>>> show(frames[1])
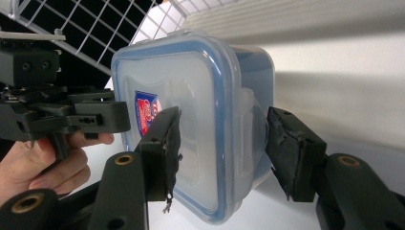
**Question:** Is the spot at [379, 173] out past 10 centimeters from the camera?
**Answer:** Yes.

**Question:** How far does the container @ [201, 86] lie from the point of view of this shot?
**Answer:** 8.4 centimeters.

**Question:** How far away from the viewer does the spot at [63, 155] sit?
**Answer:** 18.3 centimeters.

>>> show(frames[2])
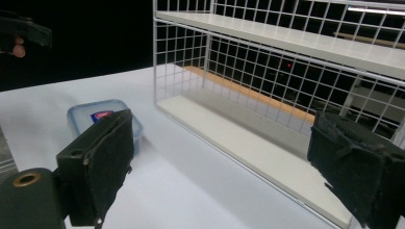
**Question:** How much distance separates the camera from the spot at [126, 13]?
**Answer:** 89.2 centimeters.

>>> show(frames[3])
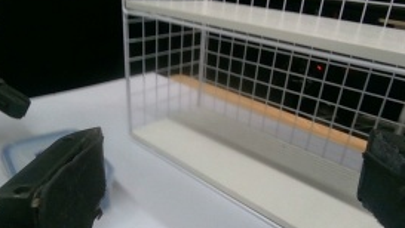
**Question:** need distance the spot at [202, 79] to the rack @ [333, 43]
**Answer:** 33.6 centimeters.

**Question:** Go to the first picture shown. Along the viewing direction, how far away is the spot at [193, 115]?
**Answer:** 9.0 centimeters.

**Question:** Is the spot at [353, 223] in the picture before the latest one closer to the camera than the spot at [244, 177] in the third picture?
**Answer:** Yes.

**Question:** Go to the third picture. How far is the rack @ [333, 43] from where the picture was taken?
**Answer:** 25.3 centimeters.

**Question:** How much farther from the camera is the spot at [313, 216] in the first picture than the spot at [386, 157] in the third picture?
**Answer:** 5.7 centimeters.

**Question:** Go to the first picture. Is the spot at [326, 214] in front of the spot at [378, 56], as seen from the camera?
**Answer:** Yes.

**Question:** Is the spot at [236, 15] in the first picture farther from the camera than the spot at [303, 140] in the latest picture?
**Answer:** No.

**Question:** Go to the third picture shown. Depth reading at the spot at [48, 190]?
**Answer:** 6.5 centimeters.

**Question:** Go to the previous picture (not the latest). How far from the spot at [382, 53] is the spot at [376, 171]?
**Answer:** 28.2 centimeters.

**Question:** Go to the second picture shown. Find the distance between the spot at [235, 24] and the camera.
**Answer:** 37.7 centimeters.

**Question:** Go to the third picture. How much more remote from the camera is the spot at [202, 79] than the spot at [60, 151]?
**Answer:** 49.5 centimeters.

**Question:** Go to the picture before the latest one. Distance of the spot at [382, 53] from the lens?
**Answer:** 27.2 centimeters.

